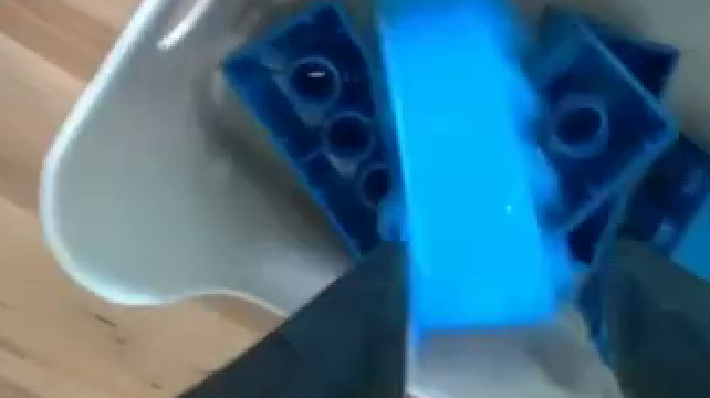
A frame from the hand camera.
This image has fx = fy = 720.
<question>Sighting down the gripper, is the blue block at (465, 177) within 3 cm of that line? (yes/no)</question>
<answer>Yes.</answer>
